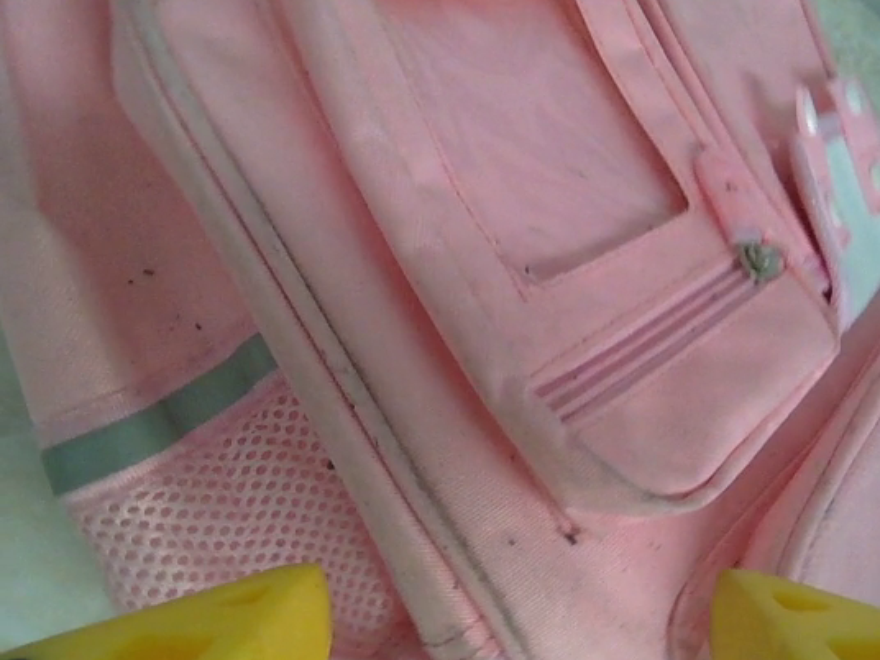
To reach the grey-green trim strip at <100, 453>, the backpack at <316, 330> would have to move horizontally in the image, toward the left.
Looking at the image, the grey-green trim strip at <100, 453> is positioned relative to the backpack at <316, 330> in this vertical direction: down.
